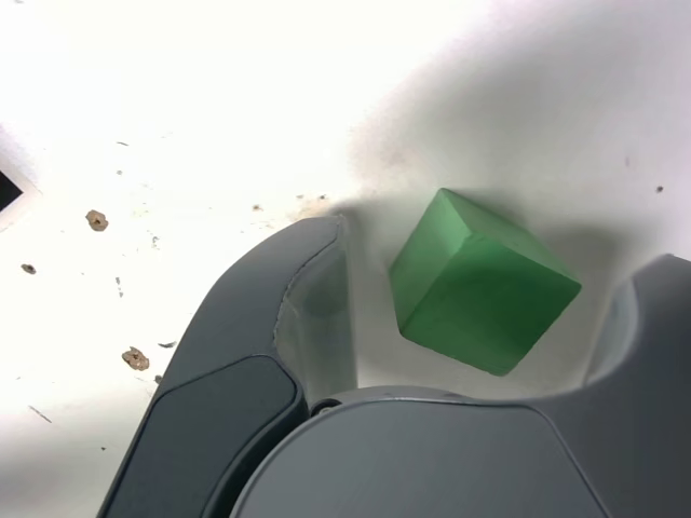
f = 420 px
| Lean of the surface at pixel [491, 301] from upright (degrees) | 88 |
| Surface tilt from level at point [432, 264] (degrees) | 90 |
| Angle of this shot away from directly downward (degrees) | 26 |
